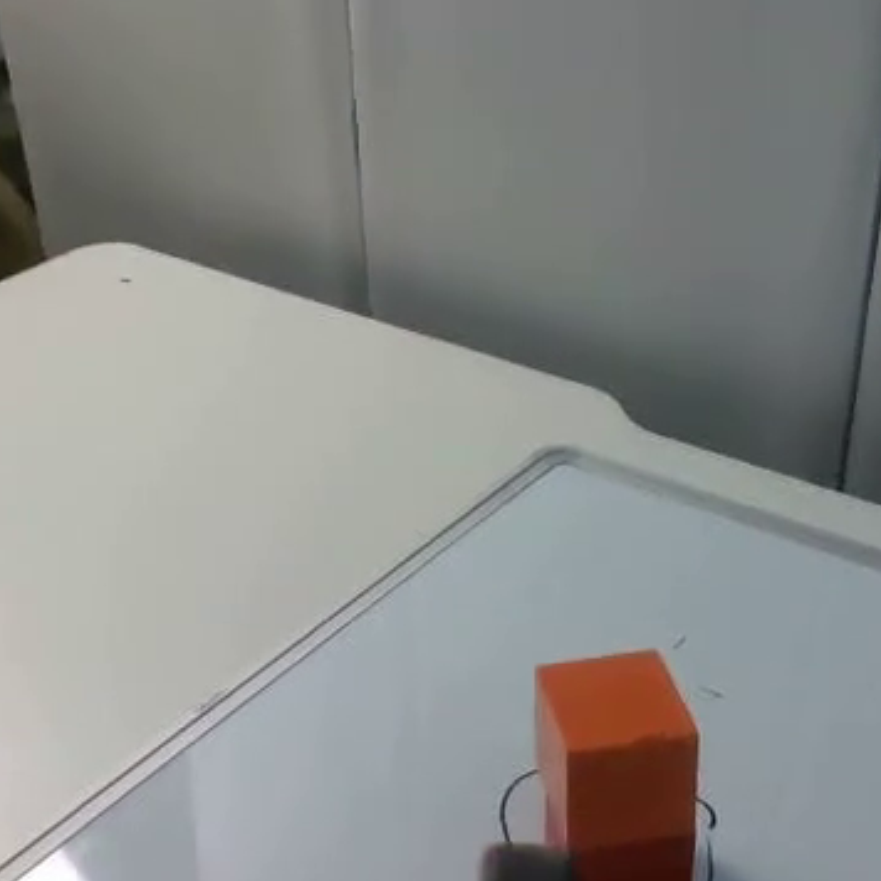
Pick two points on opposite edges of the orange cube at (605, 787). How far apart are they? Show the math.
Real size ≈ 5.5 cm
Endpoints: (548, 794), (696, 778)
Apparent size = √((696 - 548)² + (794 - 778)²) = 149 px
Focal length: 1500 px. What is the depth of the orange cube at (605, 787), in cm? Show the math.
Distance = focal length × real size / apparent size = 1500 × 5.5 / 149 = 55.4 cm
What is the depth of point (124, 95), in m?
1.250
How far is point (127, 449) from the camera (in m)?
0.946
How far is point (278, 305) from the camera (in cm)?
111.3
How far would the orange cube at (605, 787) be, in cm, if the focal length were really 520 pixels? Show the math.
Distance = focal length × real size / apparent size = 520 × 5.5 / 149 = 19.2 cm
